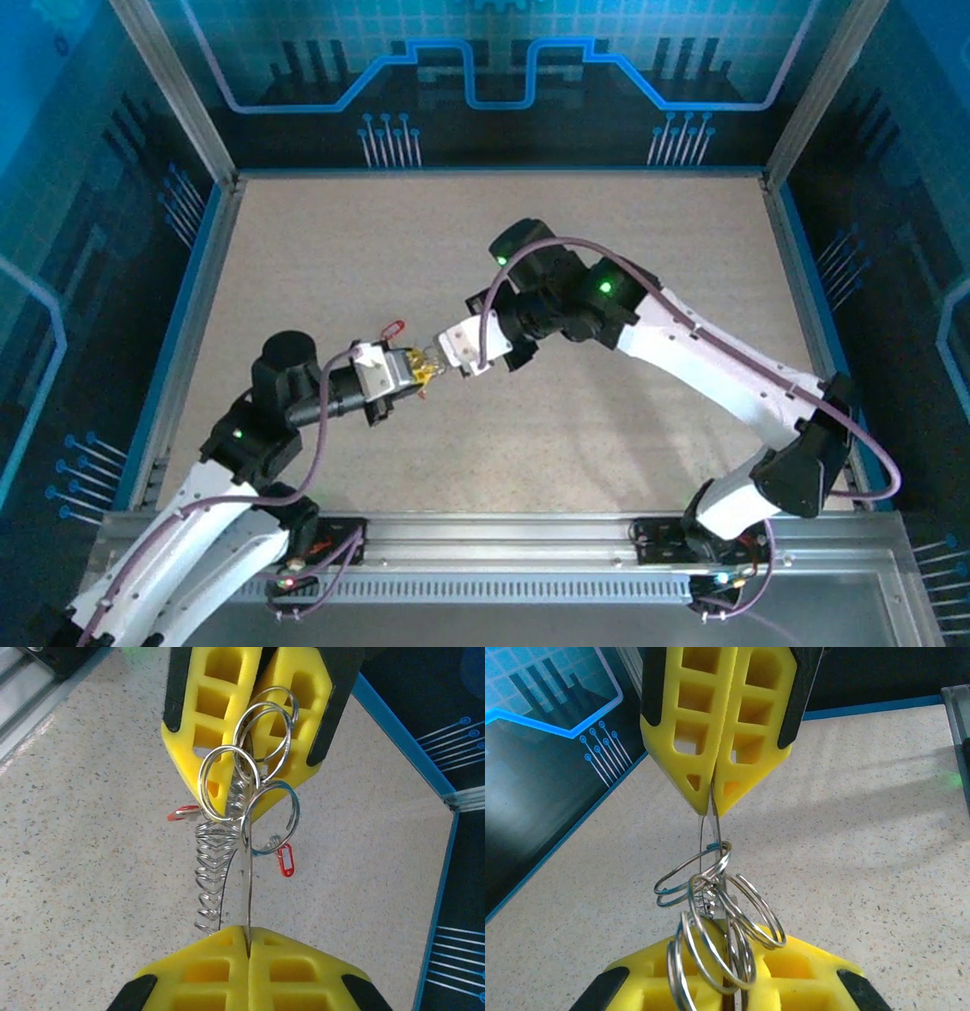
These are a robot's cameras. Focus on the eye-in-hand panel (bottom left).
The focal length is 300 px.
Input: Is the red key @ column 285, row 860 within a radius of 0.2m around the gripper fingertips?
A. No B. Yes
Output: A
